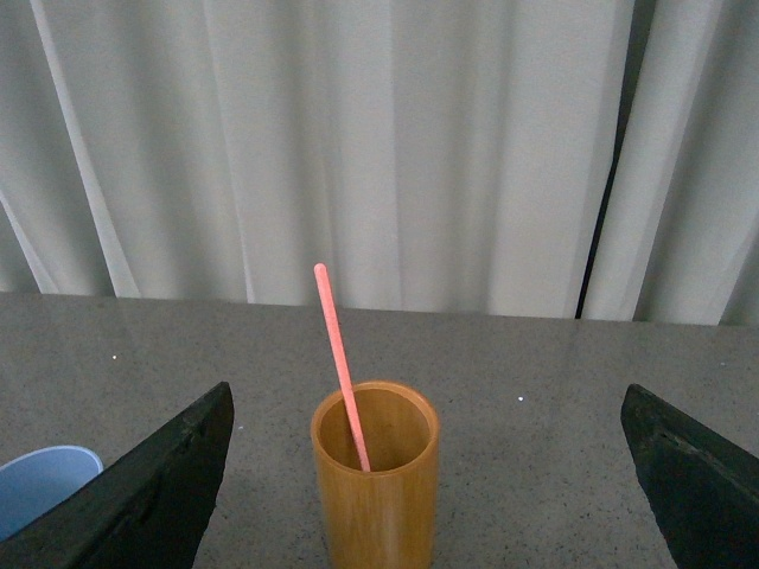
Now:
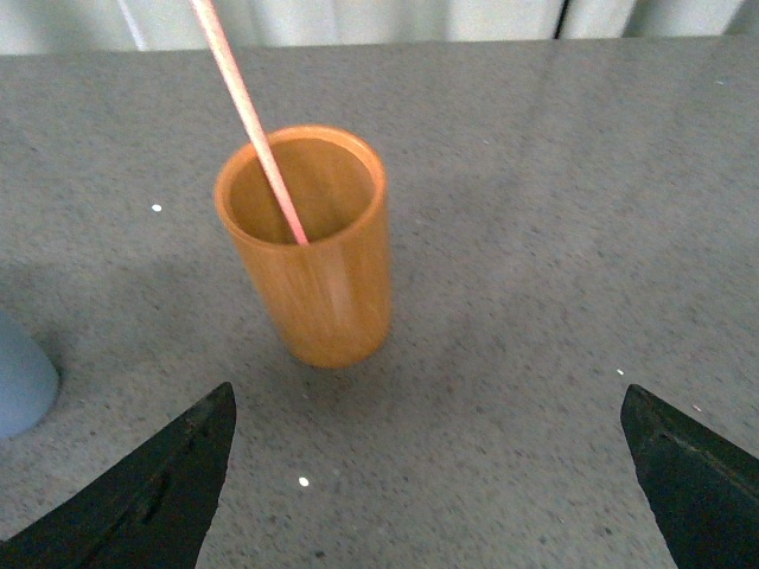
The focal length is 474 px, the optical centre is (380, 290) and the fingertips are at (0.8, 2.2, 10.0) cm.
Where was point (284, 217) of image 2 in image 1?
[354, 448]
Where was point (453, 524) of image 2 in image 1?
out of view
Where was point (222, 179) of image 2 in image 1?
[318, 412]
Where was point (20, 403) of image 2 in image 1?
out of view
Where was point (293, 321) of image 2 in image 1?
[351, 543]
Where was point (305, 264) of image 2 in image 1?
[373, 489]
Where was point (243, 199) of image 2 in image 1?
[329, 430]
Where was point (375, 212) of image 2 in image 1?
[430, 453]
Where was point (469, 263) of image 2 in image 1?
[505, 507]
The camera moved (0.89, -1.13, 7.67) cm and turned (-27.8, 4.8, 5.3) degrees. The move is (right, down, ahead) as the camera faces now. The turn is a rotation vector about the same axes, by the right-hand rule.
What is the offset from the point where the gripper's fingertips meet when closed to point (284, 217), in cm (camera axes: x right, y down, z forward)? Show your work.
Match in image 1: (354, 448)
Lens distortion: small
With the camera's turn undone = (354, 448) rotated by (27.8, -4.8, -5.3) degrees = (319, 216)
Parallax in x = 319 − 284 = 35 px
Pixels from centre = 319 − 380 = -61 px
Depth = (focal length × move right − pixels from centre × move ahead) / parallax = (474 × 0.89 − (-61) × 7.67) / 35 = (421.86 − (-467.87)) / 35 = 889.73 / 35 = 25.4 cm
Right of the camera = (x − centre x) × depth / focal length = (284 − 380) × 25.4 / 474 = -5.1 cm
Down from the camera = (y − centre y) × depth / focal length = (217 − 290) × 25.4 / 474 = -3.9 cm
From the fingertips = (right, down, depth) − fingertips = (-5.1, -3.9, 25.4) − (0.8, 2.2, 10.0) = (-5.9, -6.1, 15.4) cm
Between the fingers? no
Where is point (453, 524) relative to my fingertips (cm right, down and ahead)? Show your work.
Match in image 1: out of view, so can't triangulate
Depth ≈ 25.5 cm
Right of the camera = (x − centre x) × depth / focal length = (453 − 380) × 25.5 / 474 = 3.9 cm
Down from the camera = (y − centre y) × depth / focal length = (524 − 290) × 25.5 / 474 = 12.6 cm
From the fingertips = (right, down, depth) − fingertips = (3.9, 12.6, 25.5) − (0.8, 2.2, 10.0) = (3.1, 10.4, 15.5) cm
Between the fingers? no
